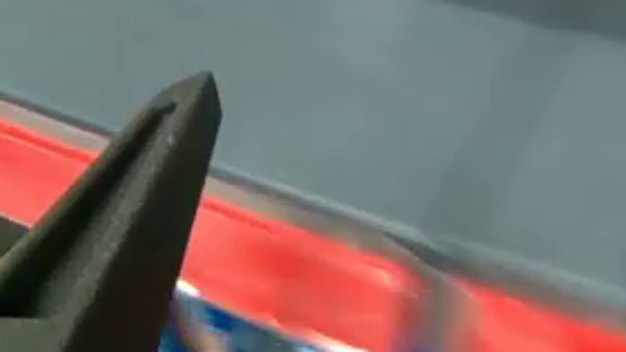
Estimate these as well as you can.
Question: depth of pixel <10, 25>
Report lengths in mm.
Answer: 345 millimeters

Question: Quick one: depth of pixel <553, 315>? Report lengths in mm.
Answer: 226 millimeters

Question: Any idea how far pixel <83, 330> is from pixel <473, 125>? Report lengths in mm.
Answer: 208 millimeters

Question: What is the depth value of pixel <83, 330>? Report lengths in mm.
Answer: 83 millimeters

